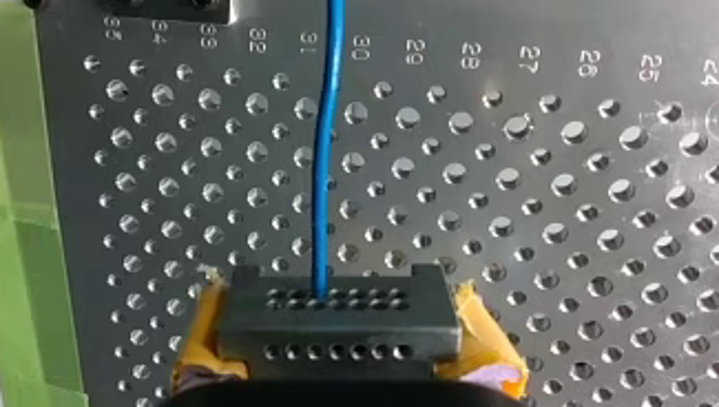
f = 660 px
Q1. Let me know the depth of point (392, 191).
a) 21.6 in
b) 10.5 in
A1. b

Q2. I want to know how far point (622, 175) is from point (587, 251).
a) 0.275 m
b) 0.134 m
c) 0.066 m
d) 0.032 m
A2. d

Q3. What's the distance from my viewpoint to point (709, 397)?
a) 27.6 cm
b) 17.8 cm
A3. a

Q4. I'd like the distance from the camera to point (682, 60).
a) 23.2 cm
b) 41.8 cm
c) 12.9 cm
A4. a

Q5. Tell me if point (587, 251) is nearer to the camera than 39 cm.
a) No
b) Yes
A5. b

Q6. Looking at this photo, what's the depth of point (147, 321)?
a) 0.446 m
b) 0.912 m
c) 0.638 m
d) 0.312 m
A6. d

